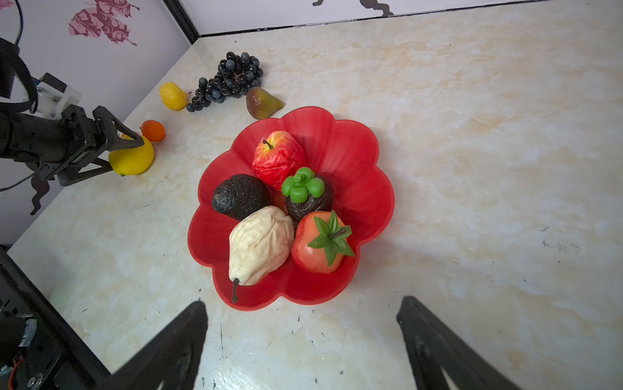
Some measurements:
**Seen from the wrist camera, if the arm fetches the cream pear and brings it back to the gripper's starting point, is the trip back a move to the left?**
no

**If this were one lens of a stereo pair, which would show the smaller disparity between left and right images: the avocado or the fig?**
the fig

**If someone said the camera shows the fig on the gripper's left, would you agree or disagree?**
agree

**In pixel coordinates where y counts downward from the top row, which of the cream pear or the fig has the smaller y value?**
the fig

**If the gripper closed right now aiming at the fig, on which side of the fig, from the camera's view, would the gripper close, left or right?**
right

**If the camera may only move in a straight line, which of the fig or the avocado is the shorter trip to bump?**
the avocado

